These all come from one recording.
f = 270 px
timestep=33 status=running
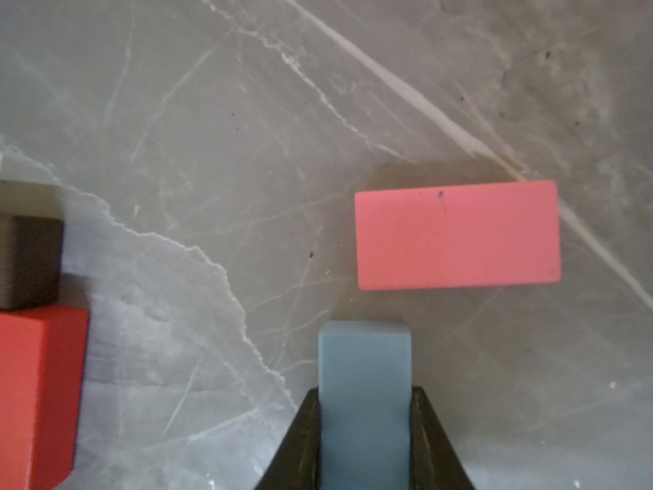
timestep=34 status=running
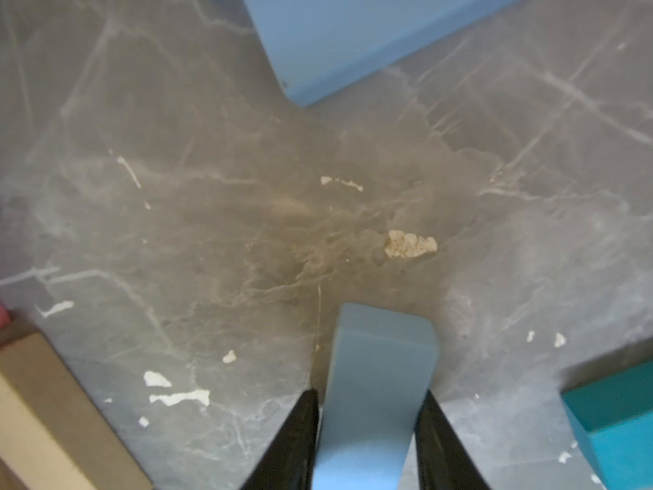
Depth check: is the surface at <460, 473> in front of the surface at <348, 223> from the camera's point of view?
Yes.

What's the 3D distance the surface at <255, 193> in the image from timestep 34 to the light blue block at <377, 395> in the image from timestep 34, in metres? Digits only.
0.064

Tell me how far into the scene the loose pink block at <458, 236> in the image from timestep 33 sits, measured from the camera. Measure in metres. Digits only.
0.078

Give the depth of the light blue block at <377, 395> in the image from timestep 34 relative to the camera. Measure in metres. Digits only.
0.077

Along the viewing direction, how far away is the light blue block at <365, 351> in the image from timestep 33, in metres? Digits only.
0.082

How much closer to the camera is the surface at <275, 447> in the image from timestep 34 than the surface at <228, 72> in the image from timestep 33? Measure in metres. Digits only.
0.037

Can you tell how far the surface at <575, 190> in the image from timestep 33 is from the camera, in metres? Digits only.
0.085

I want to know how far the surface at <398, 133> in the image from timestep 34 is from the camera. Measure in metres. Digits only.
0.072

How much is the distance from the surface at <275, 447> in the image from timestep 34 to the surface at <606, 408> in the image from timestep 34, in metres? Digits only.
0.098

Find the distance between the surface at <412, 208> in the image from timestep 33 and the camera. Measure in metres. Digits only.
0.080

